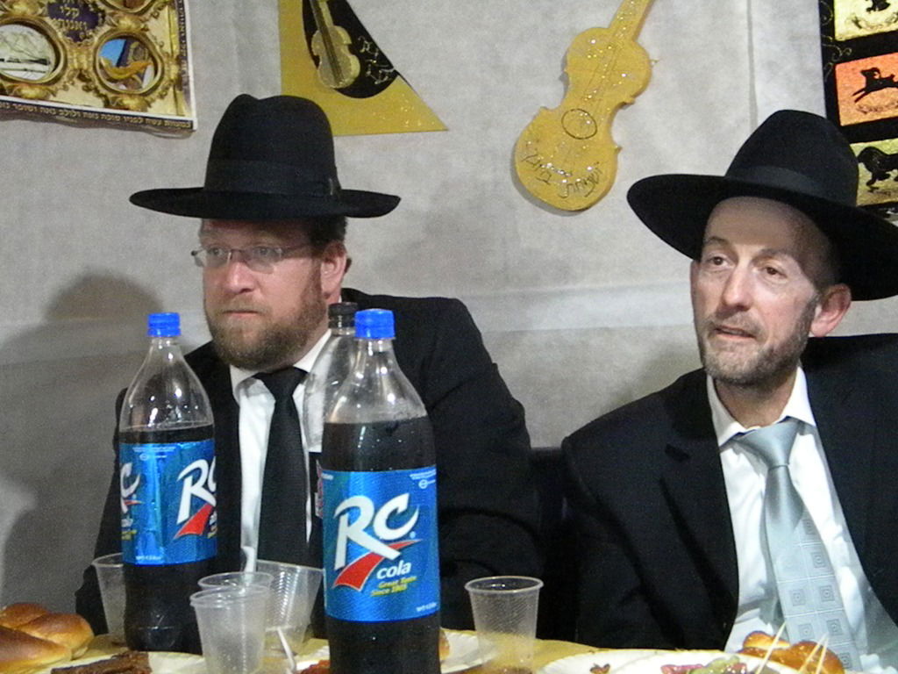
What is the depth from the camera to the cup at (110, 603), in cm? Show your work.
Edges: (106, 555), (122, 642)
Real span parallel to the image plane ≈ 8.9 cm
Span in pixels = √((122 - 106)² + (642 - 555)²) = 88 px
Focal length ≈ 1450 px
Distance from the camera = focal length · real span / span in pixels = 1450 · 8.9 / 88 = 146.6 cm
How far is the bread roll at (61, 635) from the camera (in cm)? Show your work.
Edges: (29, 621), (86, 647)
Real span parallel to the image plane ≈ 6.0 cm
Span in pixels = √((86 - 29)² + (647 - 621)²) = 63 px
Distance from the camera = focal length · real span / span in pixels = 1450 · 6.0 / 63 = 138.1 cm
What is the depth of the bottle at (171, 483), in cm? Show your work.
Edges: (161, 313), (171, 651)
Real span parallel to the image plane ≈ 32.1 cm
Span in pixels = √((171 - 161)² + (651 - 313)²) = 338 px
Distance from the camera = focal length · real span / span in pixels = 1450 · 32.1 / 338 = 137.7 cm
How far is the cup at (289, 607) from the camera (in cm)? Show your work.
Edges: (294, 564), (294, 654)
Real span parallel to the image plane ≈ 8.7 cm
Span in pixels = 654 - 564 = 90 px
Distance from the camera = focal length · real span / span in pixels = 1450 · 8.7 / 90 = 140.2 cm
